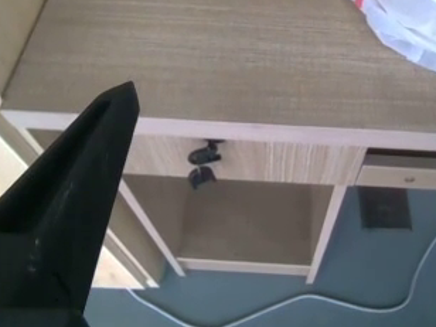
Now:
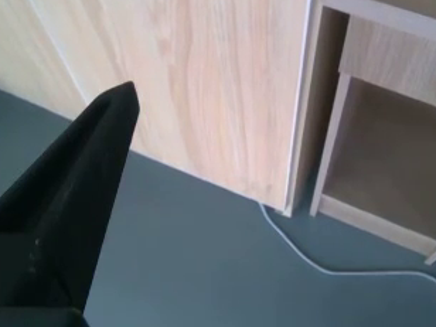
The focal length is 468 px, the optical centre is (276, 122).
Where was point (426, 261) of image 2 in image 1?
[307, 280]
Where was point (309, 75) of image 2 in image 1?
hidden
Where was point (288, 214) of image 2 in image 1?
[154, 285]
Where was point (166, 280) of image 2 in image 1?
out of view
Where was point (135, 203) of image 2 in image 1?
out of view
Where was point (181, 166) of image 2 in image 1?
hidden
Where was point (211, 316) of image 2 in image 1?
out of view
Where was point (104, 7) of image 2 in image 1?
out of view
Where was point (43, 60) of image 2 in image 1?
out of view
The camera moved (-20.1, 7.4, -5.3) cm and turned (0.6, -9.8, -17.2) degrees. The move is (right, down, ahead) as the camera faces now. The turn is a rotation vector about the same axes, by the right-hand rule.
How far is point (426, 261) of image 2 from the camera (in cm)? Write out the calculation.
In image 1: (307, 280)
Lens distortion: small
Without the rotation = (307, 280) rotated by (-0.6, 9.8, 17.2) degrees = (338, 302)
Shift in x = 338 - 426 = -88 px
Pixels from centre = 338 - 276 = 62 px
Depth = (focal length * move right - pixels from centre * move ahead) / shift = (468 * (-20.1) - 62 * (-5.3)) / (-88) = (-9406.8 - (-328.6)) / (-88) = -9078.2 / (-88) = 103.2 cm
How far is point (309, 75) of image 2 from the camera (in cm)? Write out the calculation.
In image 1: hidden, so can't triangulate
Depth: about 59.6 cm
